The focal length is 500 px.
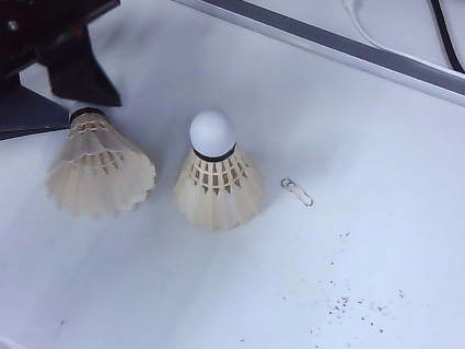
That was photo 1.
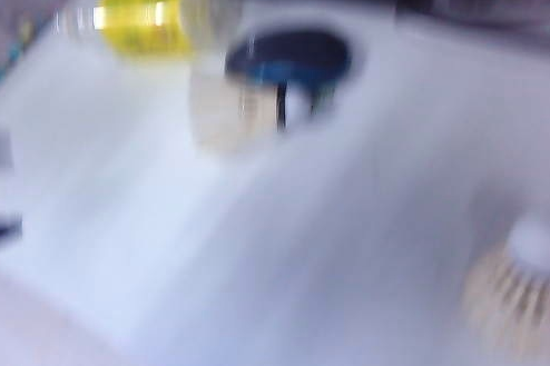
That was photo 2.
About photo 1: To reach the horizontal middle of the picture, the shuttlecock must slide right.
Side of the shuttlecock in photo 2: right.
